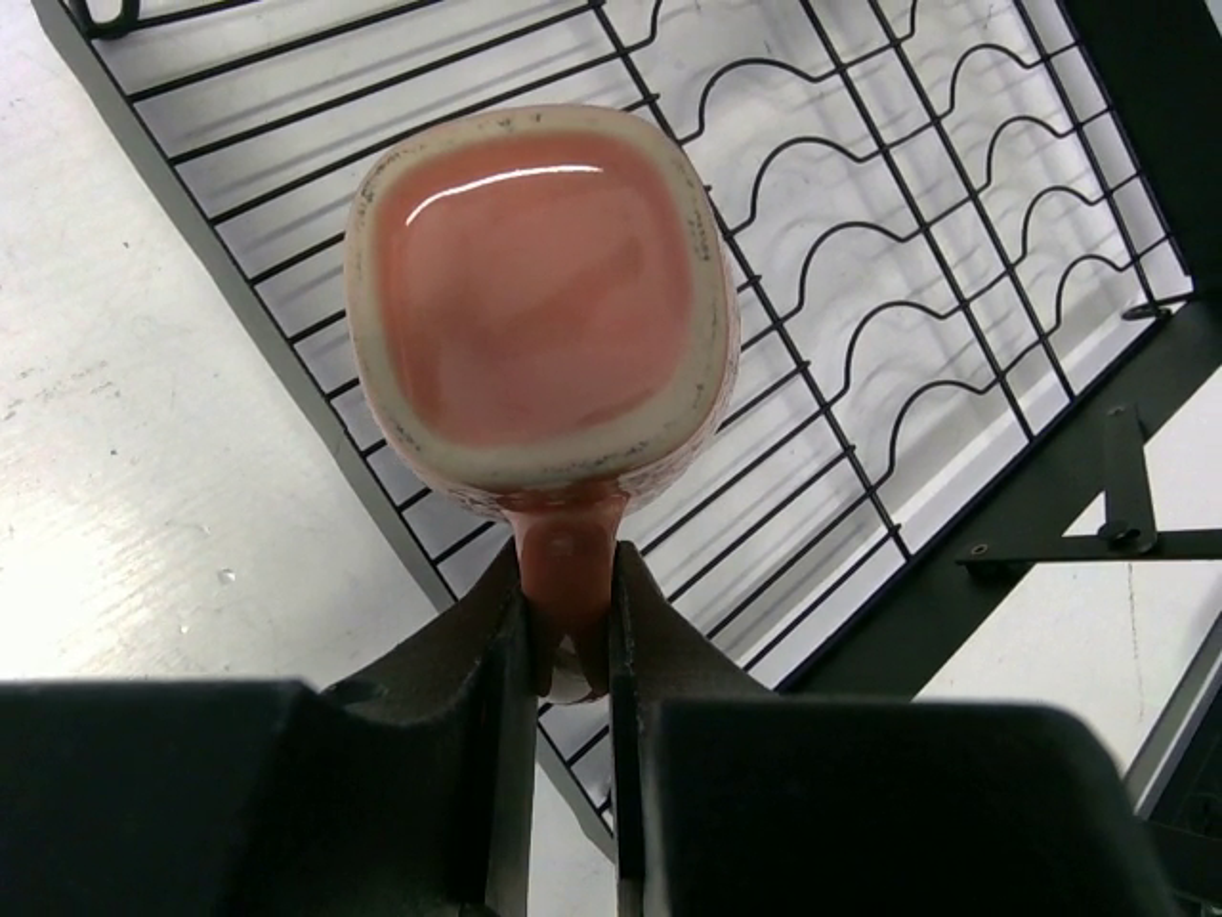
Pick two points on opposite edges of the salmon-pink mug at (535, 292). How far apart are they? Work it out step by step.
True span ≈ 6.5 cm
Endpoints: (487, 114), (612, 577)
Apparent span = √((612 - 487)² + (577 - 114)²) = 480 px
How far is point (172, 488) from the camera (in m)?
0.202
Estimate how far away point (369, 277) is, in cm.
8.9
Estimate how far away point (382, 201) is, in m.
0.090
